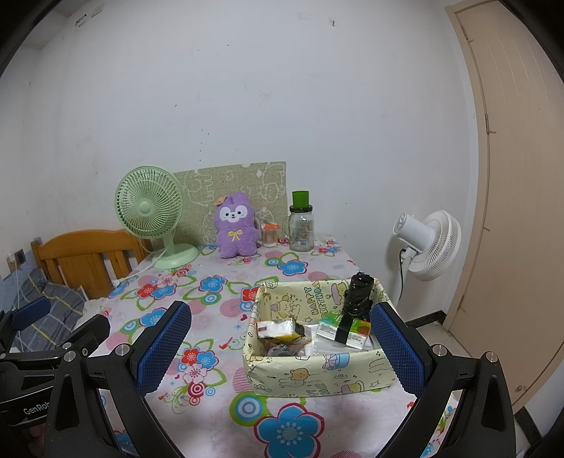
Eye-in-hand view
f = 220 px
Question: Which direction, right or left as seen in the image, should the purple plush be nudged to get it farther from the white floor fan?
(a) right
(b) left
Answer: (b)

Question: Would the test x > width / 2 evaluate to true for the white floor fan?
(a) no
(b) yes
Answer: (b)

